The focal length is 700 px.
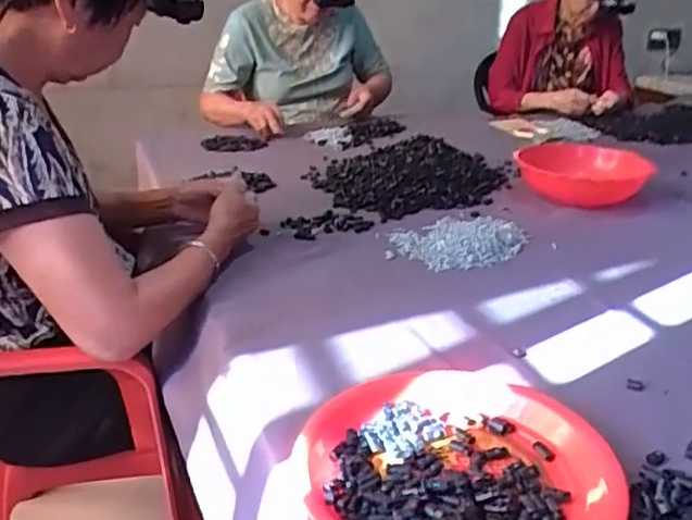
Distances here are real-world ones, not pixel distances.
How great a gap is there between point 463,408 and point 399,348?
0.154 meters

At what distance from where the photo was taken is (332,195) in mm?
1323

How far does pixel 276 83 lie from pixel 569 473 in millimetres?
1600

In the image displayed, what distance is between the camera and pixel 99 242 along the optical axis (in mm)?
800

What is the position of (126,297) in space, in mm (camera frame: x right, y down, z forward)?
(-259, 44, 822)

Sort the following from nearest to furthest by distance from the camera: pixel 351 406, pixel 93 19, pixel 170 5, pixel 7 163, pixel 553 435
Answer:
1. pixel 553 435
2. pixel 351 406
3. pixel 7 163
4. pixel 93 19
5. pixel 170 5

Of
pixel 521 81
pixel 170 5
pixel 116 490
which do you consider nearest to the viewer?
pixel 170 5

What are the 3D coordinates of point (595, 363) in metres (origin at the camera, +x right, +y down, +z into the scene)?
(0.280, 0.116, 0.779)

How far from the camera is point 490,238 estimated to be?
106.4 centimetres

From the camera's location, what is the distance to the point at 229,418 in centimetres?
76.5

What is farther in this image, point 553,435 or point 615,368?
point 615,368

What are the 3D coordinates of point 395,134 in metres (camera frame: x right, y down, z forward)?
(0.130, -0.328, 1.817)

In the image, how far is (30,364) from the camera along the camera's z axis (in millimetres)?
832

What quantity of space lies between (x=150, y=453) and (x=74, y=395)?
12.7cm

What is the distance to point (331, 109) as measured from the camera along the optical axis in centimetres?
207.3

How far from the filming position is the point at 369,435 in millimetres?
626

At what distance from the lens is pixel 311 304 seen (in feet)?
2.962

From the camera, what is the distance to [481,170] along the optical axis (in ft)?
4.608

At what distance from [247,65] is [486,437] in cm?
153.8

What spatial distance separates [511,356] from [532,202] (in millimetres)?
556

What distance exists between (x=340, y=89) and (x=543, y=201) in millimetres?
995

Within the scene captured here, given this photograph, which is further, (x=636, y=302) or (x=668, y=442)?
(x=636, y=302)

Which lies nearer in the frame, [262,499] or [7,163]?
[262,499]
